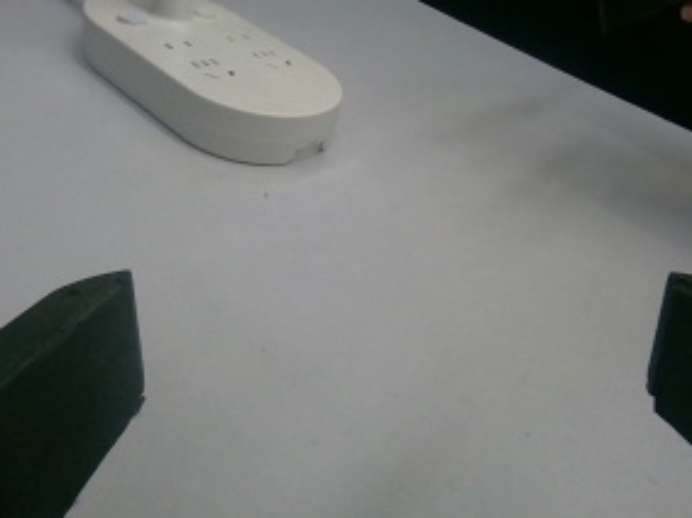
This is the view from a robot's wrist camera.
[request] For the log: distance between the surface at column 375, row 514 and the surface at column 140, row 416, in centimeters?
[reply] Best guess: 7.8 centimeters.
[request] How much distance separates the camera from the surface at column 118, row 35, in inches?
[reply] Approximately 11.3 inches.
